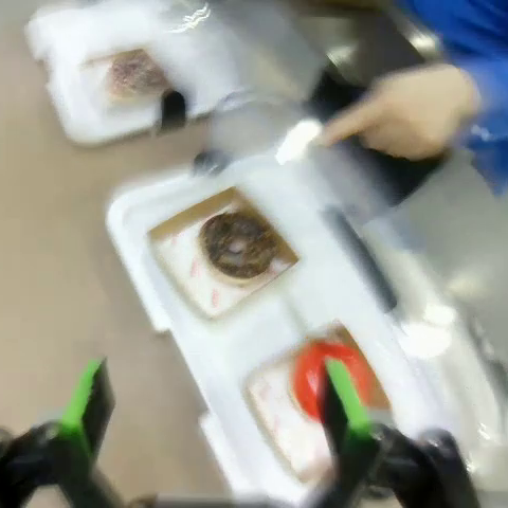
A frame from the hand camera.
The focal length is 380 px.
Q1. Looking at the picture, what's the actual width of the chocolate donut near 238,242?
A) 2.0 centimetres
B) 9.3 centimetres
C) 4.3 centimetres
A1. B)

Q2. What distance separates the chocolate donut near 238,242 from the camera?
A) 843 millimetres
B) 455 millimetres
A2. B)

